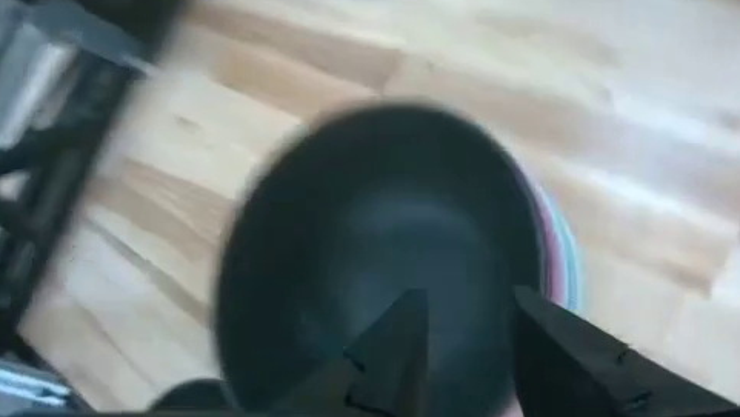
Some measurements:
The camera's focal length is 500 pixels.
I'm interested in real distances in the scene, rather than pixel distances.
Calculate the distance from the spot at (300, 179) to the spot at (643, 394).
about 19.8 cm
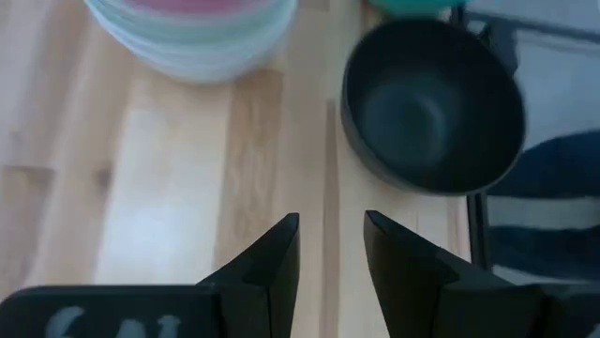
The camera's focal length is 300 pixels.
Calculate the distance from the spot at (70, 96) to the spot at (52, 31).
about 6.6 cm
